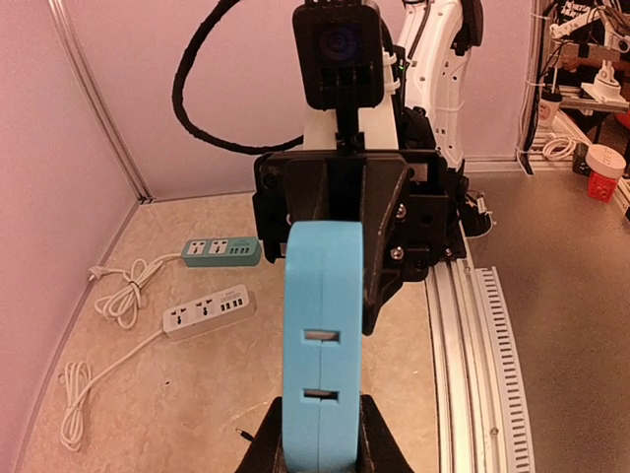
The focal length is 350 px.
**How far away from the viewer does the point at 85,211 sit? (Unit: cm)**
It's 71 cm away.

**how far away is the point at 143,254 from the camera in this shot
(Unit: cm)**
I'd estimate 73 cm.

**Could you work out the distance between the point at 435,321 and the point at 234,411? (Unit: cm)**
33 cm or so.

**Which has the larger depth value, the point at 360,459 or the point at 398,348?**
The point at 398,348 is further.

